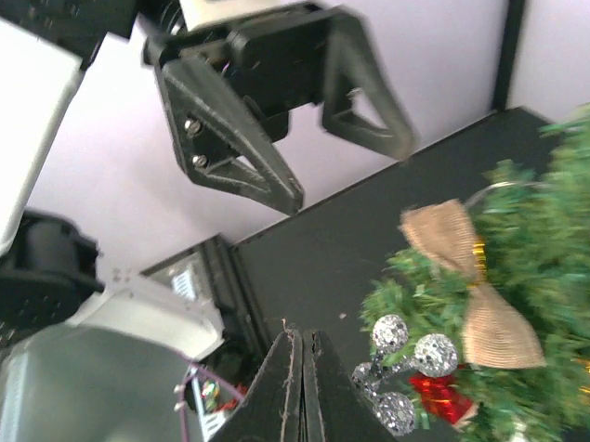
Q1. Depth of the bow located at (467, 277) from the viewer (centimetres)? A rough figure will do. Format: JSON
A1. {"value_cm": 22}

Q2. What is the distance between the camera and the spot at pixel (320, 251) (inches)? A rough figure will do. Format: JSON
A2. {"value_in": 28}

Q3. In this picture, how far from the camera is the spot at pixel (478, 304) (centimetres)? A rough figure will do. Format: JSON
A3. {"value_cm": 22}

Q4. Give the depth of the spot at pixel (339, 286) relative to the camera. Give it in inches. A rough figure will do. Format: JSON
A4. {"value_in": 26}

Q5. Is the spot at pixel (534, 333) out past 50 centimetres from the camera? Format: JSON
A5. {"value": false}

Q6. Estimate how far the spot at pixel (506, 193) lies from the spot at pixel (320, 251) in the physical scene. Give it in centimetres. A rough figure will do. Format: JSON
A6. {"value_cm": 53}

